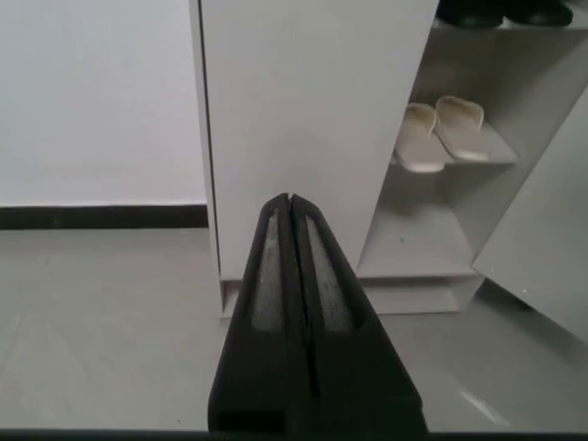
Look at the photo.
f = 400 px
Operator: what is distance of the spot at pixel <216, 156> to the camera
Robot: 51.9 cm
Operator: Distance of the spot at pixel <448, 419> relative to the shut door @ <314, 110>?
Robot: 61.1 cm
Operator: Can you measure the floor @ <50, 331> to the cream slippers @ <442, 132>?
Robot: 82.9 cm
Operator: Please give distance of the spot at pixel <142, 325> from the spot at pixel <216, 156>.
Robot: 45.6 cm
